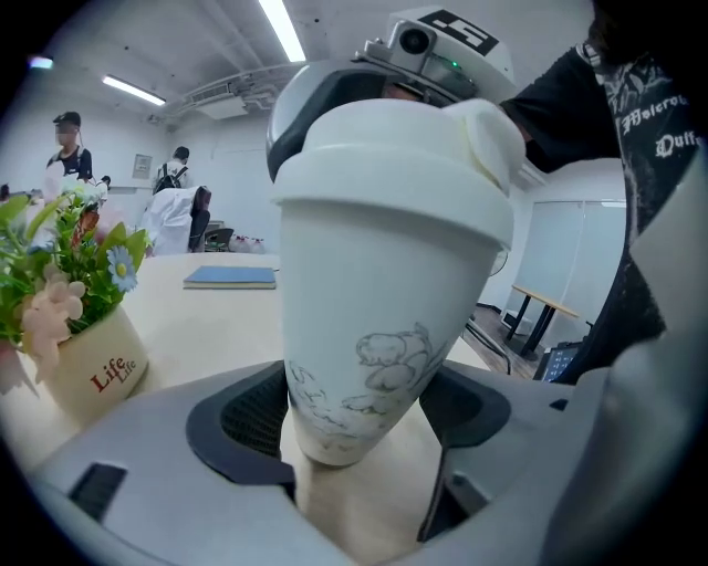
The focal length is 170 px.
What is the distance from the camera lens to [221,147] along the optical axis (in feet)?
7.59

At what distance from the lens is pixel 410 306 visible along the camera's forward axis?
1.31 inches

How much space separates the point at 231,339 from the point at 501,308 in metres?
4.81

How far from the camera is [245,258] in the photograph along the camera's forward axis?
0.58 m

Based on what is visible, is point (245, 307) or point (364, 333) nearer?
point (364, 333)

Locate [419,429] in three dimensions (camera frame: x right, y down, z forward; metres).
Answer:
(0.067, 0.151, 0.132)

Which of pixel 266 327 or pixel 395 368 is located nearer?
pixel 395 368

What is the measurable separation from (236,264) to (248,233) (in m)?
2.96

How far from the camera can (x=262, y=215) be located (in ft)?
8.91

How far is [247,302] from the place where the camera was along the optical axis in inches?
11.68

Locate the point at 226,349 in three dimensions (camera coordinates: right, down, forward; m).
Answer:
(-0.167, 0.089, 0.178)

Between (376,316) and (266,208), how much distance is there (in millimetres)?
3374

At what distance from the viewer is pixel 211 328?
203 mm

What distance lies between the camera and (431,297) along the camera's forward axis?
3.3 cm

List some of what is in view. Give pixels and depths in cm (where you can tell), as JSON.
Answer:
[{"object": "lid", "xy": [387, 166]}, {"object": "white travel cup", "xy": [371, 289], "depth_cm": 3.3}]

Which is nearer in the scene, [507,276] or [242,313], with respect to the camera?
[242,313]

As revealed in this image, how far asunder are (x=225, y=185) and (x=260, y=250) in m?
1.62

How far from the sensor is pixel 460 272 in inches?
1.28
